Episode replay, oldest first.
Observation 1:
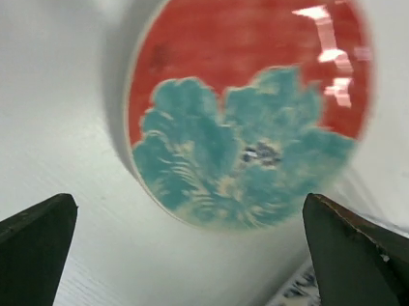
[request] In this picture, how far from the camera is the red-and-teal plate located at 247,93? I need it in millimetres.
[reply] 290 mm
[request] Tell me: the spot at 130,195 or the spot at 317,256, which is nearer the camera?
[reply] the spot at 317,256
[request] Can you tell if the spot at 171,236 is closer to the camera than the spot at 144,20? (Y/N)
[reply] N
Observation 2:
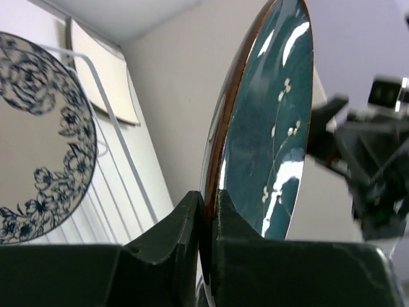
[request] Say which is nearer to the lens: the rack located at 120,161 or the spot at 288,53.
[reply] the spot at 288,53
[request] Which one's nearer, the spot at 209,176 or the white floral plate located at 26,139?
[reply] the spot at 209,176
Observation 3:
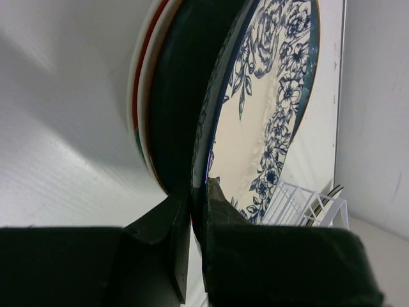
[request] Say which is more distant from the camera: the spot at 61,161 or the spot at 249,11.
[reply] the spot at 61,161
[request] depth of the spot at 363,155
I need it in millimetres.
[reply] 668 mm
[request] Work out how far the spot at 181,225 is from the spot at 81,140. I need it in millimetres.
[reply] 122 mm
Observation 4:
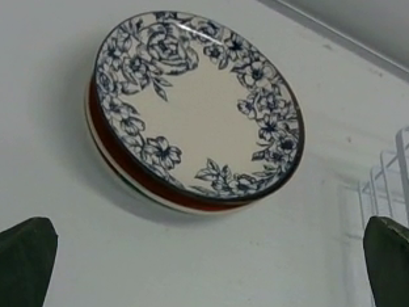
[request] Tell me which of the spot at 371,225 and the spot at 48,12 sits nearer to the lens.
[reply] the spot at 371,225
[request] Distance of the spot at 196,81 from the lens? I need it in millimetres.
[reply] 539 mm
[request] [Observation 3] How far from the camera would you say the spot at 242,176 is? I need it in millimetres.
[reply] 239 mm
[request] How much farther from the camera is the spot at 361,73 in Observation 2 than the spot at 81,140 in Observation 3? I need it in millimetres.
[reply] 758 mm
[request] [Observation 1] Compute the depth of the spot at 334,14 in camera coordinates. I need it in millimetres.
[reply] 289 mm
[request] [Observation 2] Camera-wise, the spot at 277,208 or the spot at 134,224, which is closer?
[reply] the spot at 277,208
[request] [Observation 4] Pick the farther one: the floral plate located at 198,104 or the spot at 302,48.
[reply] the spot at 302,48
